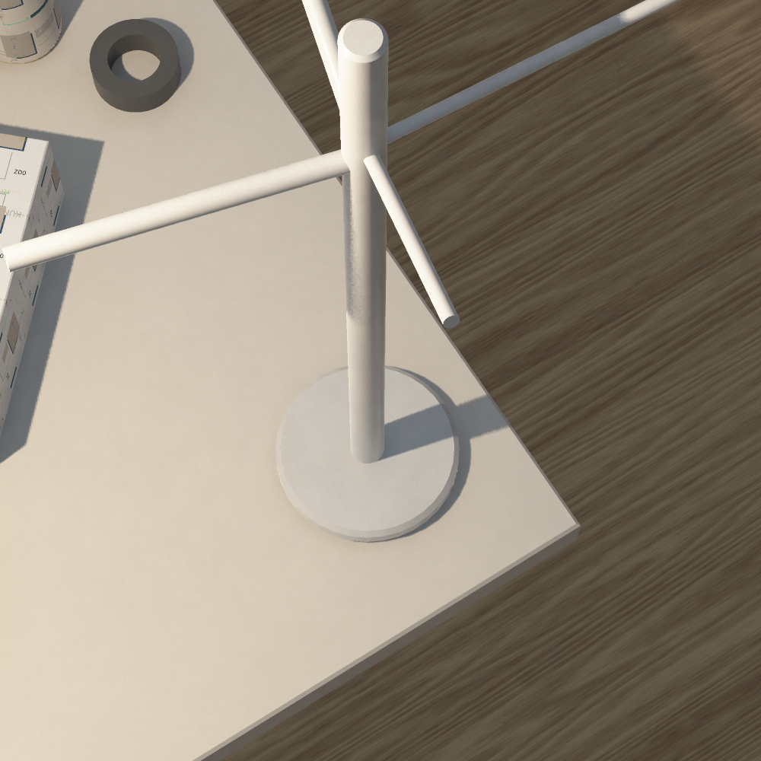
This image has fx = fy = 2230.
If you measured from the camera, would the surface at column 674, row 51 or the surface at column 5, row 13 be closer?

Going with the surface at column 5, row 13.

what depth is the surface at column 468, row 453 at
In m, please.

Its depth is about 1.27m.

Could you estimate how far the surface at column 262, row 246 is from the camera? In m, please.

1.32m, roughly.

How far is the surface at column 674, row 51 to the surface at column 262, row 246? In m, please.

The distance is about 1.12m.

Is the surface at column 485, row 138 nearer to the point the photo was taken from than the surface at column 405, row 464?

Nope

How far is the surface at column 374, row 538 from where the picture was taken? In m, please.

Its depth is about 1.25m.

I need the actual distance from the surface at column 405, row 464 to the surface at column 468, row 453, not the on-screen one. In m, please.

It's about 0.04m.

